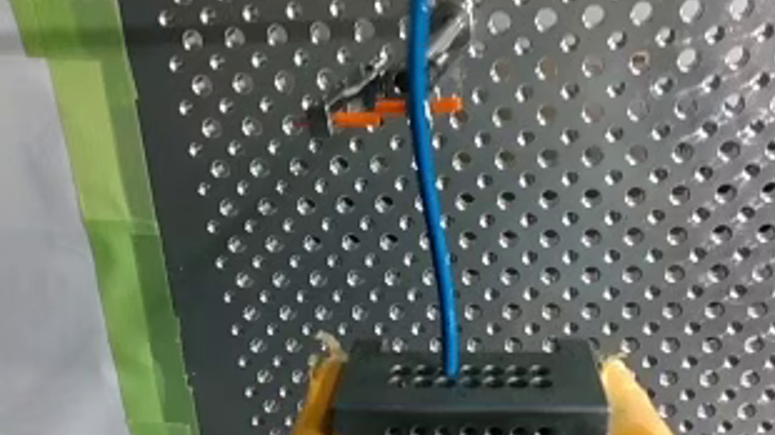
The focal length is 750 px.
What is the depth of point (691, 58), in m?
0.33
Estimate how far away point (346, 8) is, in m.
0.33
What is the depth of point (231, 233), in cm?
38.4
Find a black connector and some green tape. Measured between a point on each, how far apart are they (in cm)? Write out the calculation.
Black connector: at (471, 401), depth: about 11.2 cm
Green tape: at (113, 273), depth: about 40.3 cm
Gap in the image plane: about 18.7 cm
Depth gap = 40.3 - 11.2 = 29.1 cm
Distance = sqrt(gap in the image plane^2 + depth gap^2) = sqrt(18.7^2 + 29.1^2) = 34.6 cm
